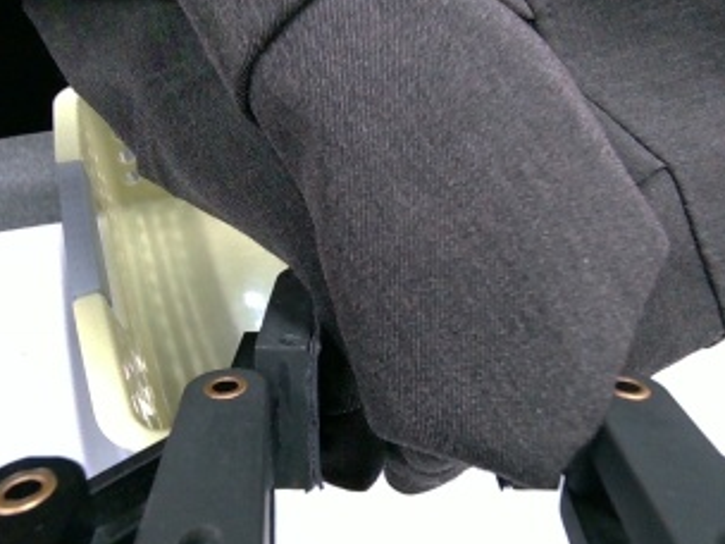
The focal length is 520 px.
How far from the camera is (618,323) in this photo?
6.7cm

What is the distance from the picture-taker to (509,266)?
0.064 metres

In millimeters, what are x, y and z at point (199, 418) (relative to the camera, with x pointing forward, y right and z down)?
(65, -21, 19)

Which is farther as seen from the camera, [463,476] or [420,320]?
[463,476]

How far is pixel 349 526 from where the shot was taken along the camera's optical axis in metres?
0.221

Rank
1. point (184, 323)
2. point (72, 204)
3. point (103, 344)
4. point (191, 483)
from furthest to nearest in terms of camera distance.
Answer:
point (184, 323), point (72, 204), point (103, 344), point (191, 483)

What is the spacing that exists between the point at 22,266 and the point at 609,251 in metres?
0.315

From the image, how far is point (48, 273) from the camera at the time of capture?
28.7 cm

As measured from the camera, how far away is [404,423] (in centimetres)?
6.9

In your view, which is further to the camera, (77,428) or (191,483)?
(77,428)

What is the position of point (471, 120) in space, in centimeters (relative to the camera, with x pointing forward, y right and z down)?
(6.4, 1.3, -1.9)

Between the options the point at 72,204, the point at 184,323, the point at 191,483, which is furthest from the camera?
the point at 184,323

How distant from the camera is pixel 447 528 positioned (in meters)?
0.227

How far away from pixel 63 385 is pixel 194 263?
9.4cm

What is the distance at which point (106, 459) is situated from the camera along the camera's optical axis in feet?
0.739

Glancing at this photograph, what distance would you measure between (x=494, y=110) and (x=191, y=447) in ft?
0.180

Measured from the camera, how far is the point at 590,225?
0.066m

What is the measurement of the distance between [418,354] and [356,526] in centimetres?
18.3

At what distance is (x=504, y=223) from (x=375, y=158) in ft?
0.059

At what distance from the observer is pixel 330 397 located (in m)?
0.089

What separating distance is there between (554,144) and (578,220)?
0.40 inches

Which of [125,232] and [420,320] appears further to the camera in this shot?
[125,232]

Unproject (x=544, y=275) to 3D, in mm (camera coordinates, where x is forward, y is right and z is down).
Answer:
(64, 22, 0)
